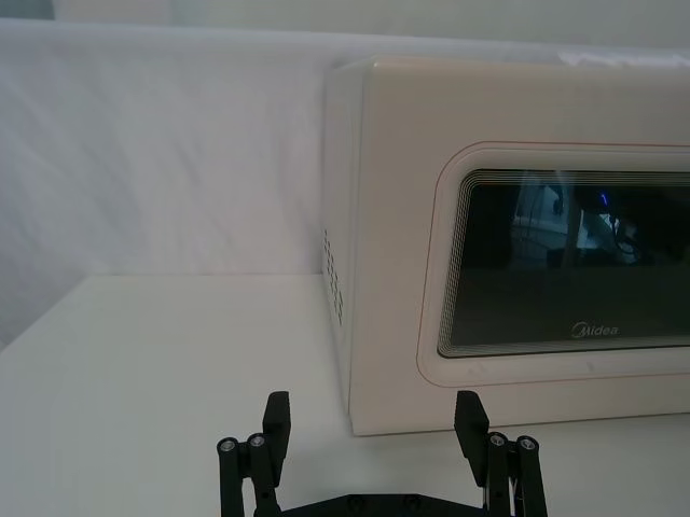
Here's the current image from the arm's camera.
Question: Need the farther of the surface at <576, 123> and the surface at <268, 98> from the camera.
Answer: surface at <268, 98>

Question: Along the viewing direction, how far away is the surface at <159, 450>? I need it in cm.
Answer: 29.9

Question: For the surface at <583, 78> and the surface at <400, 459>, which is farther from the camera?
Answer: surface at <400, 459>

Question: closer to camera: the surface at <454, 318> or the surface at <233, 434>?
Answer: surface at <454, 318>

